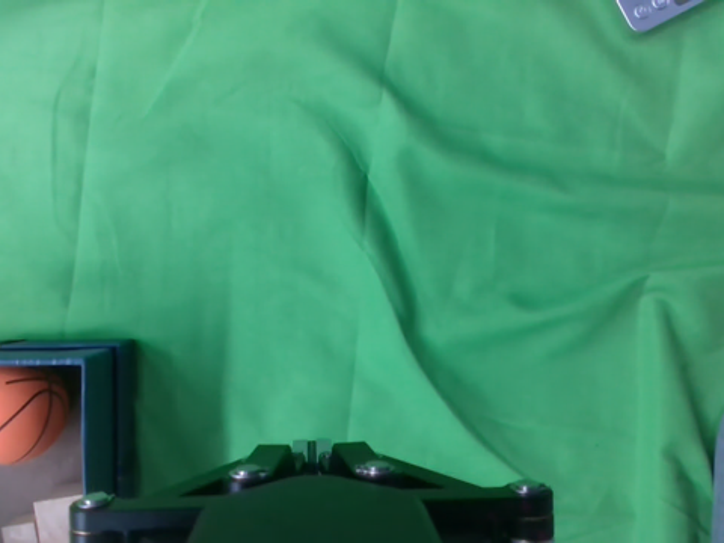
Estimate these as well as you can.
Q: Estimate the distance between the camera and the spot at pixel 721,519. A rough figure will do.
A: Around 43cm.
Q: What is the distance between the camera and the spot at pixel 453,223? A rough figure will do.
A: Around 43cm.
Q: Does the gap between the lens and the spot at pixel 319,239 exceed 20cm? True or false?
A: True.
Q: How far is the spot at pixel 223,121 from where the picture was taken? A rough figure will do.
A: Around 42cm.
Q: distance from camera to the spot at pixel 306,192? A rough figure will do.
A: Around 42cm.
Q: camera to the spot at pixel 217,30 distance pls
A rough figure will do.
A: Around 42cm.
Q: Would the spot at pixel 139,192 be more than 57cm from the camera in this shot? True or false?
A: False.
